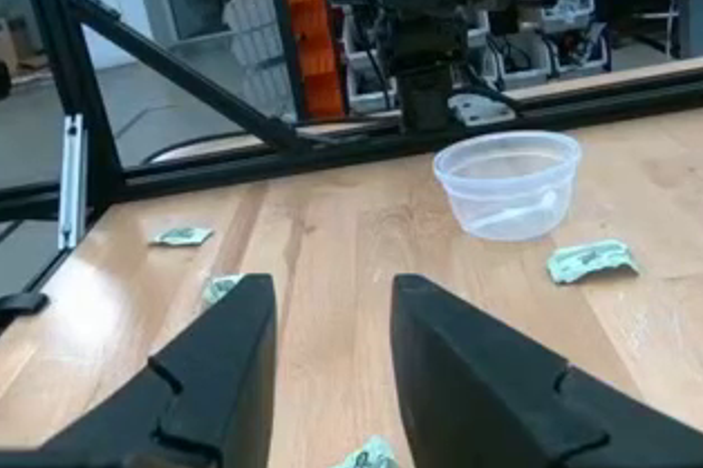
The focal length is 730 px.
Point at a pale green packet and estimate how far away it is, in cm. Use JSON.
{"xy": [580, 260], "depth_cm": 46.7}
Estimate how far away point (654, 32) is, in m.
3.443
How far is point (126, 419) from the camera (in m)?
0.063
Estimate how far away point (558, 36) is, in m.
2.226
